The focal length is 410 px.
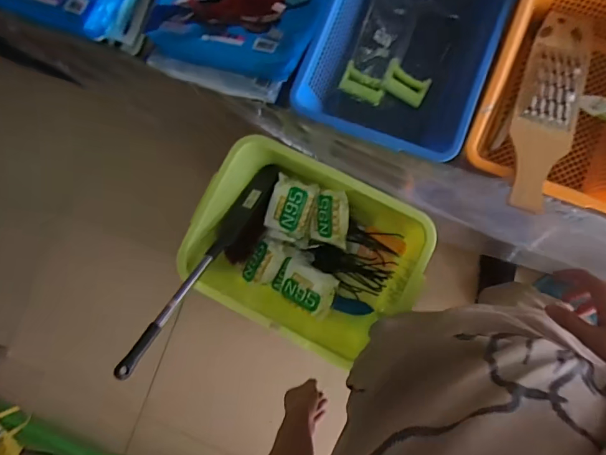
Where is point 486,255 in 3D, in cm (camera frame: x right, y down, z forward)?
(64.8, 10.1, 141.4)

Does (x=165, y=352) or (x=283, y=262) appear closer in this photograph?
(x=283, y=262)

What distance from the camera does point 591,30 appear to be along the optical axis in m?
0.676

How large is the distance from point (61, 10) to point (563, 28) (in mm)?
916

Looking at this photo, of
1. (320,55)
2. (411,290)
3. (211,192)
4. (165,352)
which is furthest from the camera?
(165,352)

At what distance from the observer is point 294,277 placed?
3.544 ft

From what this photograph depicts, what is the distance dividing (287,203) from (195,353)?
3.266ft

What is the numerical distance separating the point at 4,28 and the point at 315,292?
102.0 cm

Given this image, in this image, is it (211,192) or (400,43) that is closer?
(400,43)

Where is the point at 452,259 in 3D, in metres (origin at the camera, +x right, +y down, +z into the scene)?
(0.539, 0.116, 1.447)

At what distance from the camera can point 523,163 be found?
59.5 centimetres

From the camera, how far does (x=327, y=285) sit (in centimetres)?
106.4

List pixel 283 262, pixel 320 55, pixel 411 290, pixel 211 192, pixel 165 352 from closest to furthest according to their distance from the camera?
pixel 320 55 → pixel 411 290 → pixel 211 192 → pixel 283 262 → pixel 165 352

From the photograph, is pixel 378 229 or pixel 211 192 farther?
pixel 378 229

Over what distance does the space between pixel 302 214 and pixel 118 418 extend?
1.268 m

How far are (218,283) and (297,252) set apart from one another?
21.8cm

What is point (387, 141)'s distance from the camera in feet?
2.164

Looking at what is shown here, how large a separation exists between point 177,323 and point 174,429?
441 millimetres

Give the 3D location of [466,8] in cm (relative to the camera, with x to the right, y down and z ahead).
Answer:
(30.7, -41.0, 75.0)

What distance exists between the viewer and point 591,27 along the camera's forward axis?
67.2 centimetres

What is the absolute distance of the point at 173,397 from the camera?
5.620 ft

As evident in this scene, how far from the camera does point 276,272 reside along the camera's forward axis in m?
1.089

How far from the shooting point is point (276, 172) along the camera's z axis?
1.116 meters
